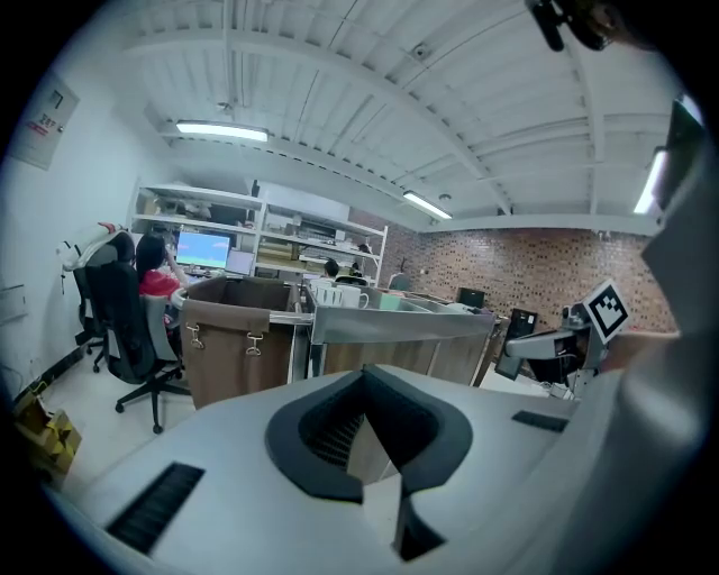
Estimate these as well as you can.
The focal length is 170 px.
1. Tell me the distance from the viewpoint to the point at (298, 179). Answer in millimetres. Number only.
2607
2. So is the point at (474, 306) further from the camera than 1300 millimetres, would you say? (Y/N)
Y
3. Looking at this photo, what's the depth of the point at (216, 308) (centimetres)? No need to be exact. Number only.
25
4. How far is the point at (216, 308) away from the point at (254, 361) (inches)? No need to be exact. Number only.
5
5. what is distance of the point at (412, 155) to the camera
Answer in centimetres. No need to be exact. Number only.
200
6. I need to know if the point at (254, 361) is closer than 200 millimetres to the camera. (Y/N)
N
